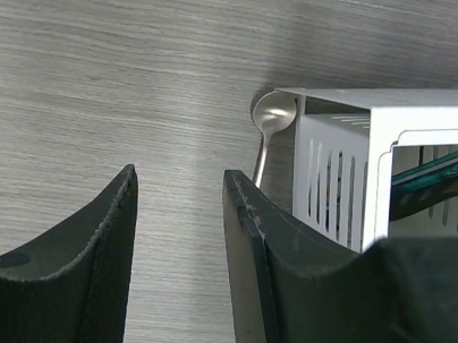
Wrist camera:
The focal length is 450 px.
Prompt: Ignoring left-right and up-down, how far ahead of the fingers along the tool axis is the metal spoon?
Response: 0.117 m.

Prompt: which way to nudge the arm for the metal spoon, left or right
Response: Right.

